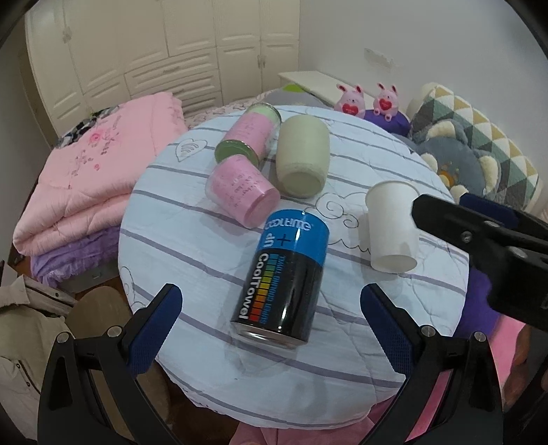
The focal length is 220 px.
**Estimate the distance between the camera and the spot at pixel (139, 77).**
118.0 centimeters.

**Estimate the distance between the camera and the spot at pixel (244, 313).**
14.3 centimeters.

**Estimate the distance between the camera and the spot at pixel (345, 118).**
42.9 centimeters.

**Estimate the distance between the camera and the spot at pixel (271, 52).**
152.4 centimeters.

